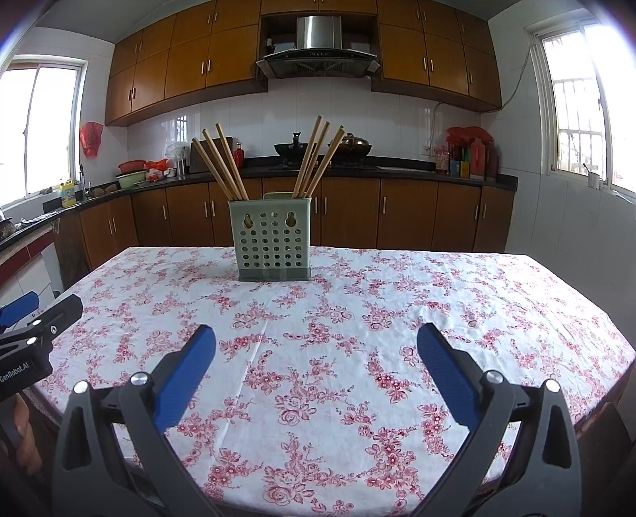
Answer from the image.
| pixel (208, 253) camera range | 52.6 centimeters. |
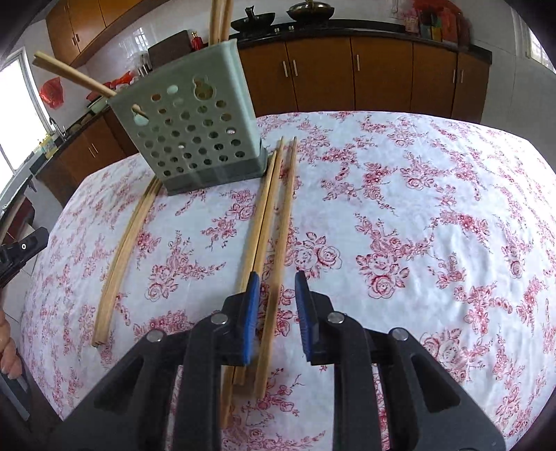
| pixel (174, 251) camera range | 18.2 centimeters. |
